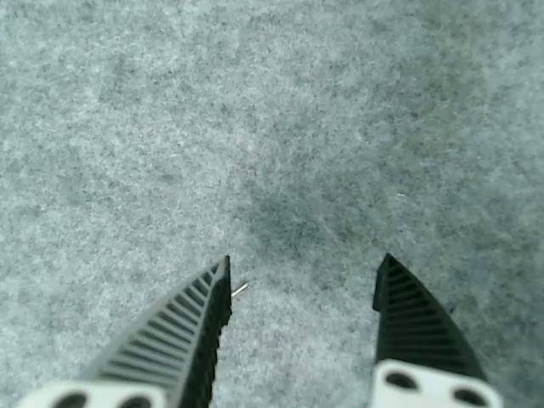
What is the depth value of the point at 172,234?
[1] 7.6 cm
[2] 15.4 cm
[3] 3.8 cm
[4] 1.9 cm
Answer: 2
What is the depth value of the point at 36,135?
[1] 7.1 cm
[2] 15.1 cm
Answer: 2
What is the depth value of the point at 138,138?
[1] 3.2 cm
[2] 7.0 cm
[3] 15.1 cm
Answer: 3
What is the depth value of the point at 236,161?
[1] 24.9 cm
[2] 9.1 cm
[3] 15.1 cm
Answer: 3
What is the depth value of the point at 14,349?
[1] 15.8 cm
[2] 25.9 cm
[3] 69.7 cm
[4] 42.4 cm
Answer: 1
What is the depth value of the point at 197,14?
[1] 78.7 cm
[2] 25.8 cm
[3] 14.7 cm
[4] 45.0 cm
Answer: 3
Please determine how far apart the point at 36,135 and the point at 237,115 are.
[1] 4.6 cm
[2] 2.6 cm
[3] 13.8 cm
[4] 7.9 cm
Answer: 4
